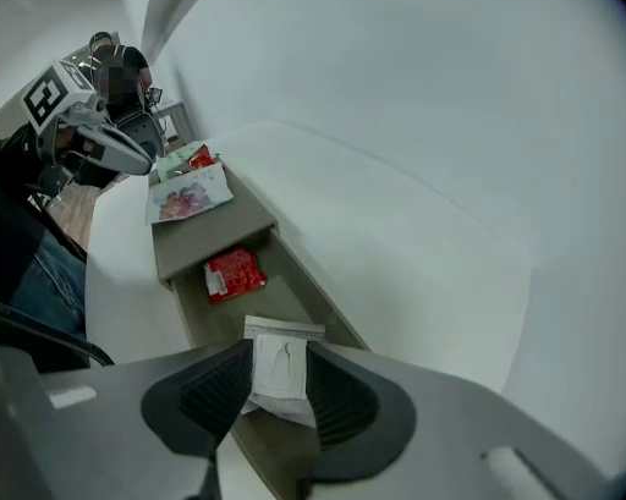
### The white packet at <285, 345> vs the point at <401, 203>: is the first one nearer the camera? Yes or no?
Yes

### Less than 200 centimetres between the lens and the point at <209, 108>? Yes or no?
Yes

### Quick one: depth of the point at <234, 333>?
That's 15.3 centimetres.

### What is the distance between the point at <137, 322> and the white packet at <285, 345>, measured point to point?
Around 18.4 centimetres.

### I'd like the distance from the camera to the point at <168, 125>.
The camera is 225.8 centimetres from the point at <168, 125>.

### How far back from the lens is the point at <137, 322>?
Depth: 15.0 centimetres.

